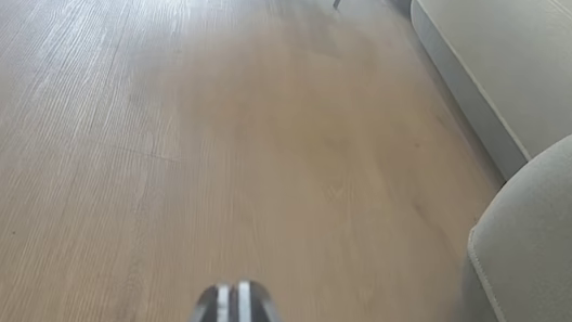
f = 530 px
- Can you tell how much farther the camera is from the surface at [410, 33] than from the surface at [145, 263]?
[A] 1.125 m
[B] 0.664 m
- A
- Camera-to-surface at [246, 168] range?
[A] 1.486 m
[B] 0.910 m
- B
- Given the surface at [107, 107] and the surface at [499, 12], return the one closer to the camera.
[A] the surface at [107, 107]
[B] the surface at [499, 12]
- A
